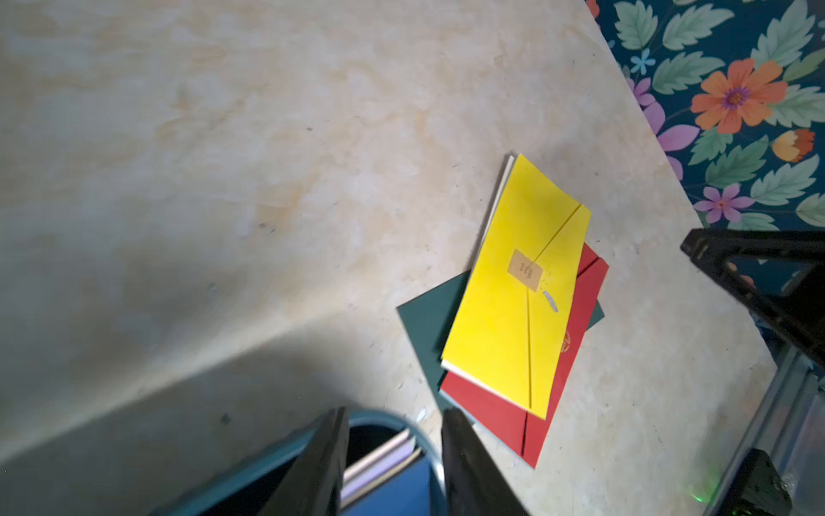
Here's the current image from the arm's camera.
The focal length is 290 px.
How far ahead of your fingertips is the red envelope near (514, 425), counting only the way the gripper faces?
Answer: 10 cm
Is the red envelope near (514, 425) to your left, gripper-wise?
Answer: Nope
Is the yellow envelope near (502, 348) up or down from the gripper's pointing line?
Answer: Down
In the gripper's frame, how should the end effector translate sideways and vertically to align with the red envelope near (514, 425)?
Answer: 10 cm right and 15 cm down
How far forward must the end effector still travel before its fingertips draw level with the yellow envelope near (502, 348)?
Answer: 13 cm
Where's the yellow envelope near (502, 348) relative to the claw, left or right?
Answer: Right
